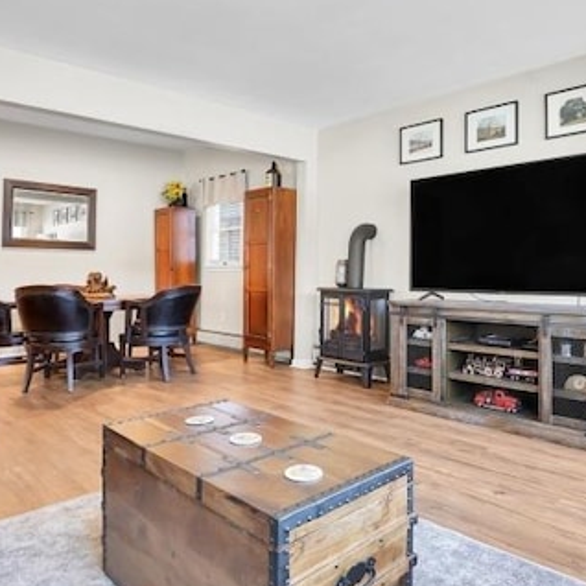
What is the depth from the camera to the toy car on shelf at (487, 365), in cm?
359.6
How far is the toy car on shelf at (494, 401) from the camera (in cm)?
348.4
